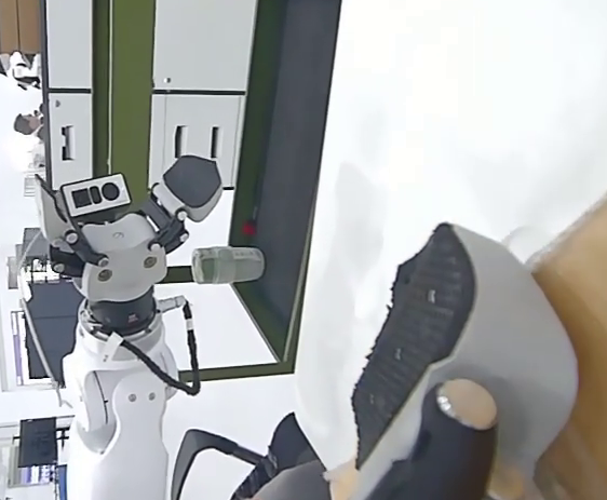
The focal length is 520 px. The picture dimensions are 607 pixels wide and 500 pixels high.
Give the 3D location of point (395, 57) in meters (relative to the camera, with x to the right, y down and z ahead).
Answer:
(0.064, -0.141, 0.396)

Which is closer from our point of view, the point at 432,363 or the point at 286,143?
the point at 432,363

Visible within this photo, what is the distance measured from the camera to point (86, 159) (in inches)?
61.58

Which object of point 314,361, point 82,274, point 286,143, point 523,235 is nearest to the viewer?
point 523,235

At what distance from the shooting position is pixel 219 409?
99.68 inches

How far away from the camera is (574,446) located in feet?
0.319

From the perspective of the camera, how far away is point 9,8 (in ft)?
4.418

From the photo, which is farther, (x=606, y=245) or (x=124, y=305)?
(x=124, y=305)

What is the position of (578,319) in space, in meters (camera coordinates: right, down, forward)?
(0.043, 0.011, 0.094)

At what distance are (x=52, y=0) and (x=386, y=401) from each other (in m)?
1.634

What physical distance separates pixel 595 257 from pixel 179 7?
1.610 meters

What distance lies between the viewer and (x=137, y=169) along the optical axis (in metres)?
0.655

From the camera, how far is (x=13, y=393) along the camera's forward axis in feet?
17.561

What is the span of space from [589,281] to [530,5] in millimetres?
252

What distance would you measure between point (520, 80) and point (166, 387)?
36.0cm

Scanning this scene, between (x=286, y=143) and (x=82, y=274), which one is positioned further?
(x=286, y=143)

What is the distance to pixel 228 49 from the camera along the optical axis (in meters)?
1.562

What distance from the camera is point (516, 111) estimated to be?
0.311 meters

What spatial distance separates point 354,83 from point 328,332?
23.6 centimetres

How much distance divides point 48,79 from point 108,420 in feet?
4.380

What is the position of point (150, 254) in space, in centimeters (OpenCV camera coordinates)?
(-12.1, 0.3, 38.9)

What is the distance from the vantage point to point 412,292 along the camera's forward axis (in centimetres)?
9.5

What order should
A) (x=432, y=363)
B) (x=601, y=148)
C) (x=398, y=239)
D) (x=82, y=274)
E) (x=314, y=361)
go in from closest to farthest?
1. (x=432, y=363)
2. (x=601, y=148)
3. (x=82, y=274)
4. (x=398, y=239)
5. (x=314, y=361)
